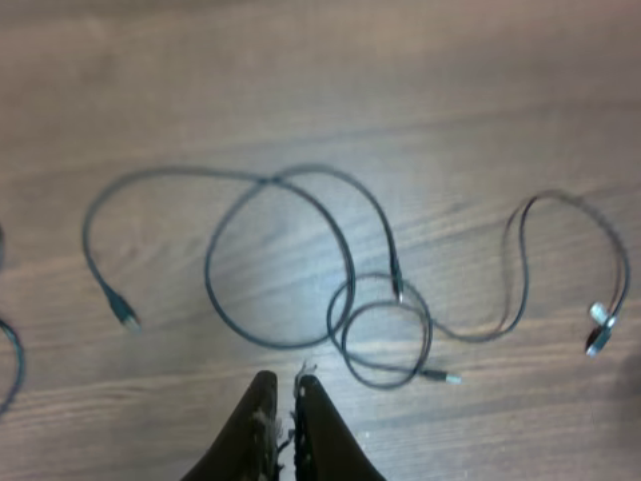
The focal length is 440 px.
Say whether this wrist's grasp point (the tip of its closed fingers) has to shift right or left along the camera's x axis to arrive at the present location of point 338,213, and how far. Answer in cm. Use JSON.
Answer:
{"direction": "right", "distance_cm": 2.4}

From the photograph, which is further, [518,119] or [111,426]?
[518,119]

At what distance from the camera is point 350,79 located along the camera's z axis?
0.461 meters

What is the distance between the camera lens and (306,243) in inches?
16.82

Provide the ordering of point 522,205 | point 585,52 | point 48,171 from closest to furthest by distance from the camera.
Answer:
point 48,171 → point 522,205 → point 585,52

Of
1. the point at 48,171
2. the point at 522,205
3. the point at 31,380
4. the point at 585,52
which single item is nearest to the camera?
the point at 31,380

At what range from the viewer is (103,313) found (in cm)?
39.4

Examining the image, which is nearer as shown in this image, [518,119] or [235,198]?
[235,198]

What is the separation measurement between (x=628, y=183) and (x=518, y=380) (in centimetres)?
24.2

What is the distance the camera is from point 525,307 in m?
0.443

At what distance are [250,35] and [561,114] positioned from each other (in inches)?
13.58

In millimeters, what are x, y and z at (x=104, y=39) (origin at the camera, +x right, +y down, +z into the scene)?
(-226, -211, 438)

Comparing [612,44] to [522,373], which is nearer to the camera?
[522,373]

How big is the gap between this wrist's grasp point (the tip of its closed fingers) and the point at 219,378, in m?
0.328

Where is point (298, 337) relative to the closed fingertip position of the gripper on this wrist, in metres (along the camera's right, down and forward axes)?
(-0.014, 0.058, 0.317)

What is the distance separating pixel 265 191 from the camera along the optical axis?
0.431m

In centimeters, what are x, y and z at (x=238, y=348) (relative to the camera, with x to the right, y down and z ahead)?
(-7.8, 10.1, 40.4)

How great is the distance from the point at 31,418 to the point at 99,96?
12.39 inches

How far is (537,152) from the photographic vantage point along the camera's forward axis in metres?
0.472

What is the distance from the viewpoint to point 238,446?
61 mm

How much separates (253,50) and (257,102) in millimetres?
59

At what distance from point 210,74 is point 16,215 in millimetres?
238

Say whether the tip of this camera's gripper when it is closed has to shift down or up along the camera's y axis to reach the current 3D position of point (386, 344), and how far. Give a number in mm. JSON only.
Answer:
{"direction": "down", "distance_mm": 65}

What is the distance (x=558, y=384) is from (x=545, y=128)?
0.262 meters

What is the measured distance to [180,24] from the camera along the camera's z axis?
450mm

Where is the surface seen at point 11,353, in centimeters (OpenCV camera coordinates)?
(-28.5, 10.4, 37.8)

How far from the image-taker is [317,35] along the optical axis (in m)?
0.466
